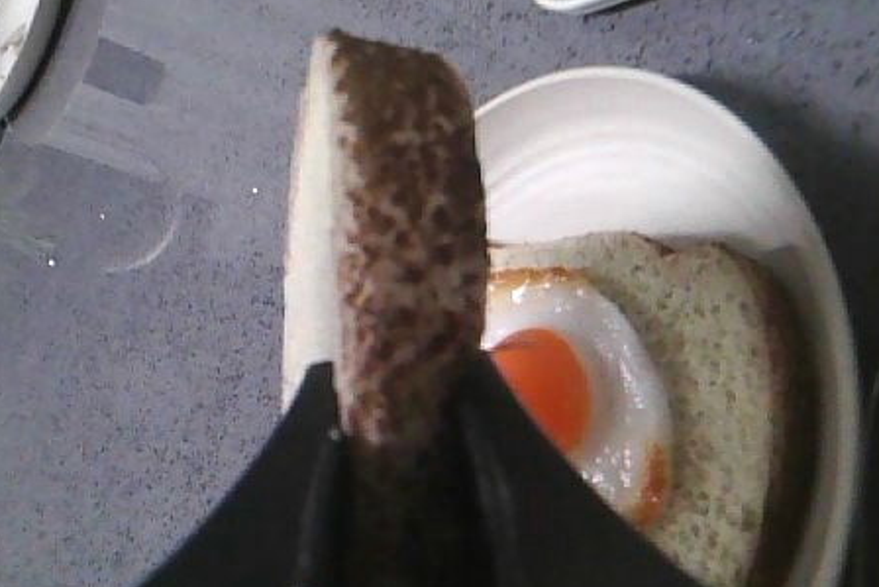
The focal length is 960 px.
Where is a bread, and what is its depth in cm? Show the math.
Location: (713, 317)
Edges: (611, 233), (795, 547)
Span in pixels = √((795 − 611)² + (547 − 233)²) = 364 px
Physical span ≈ 8.2 cm
Distance from the camera = focal length × physical span / span in pixels = 960 × 8.2 / 364 = 21.6 cm
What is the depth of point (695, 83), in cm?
27.4
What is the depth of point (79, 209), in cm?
67.0
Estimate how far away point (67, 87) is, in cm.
80.3
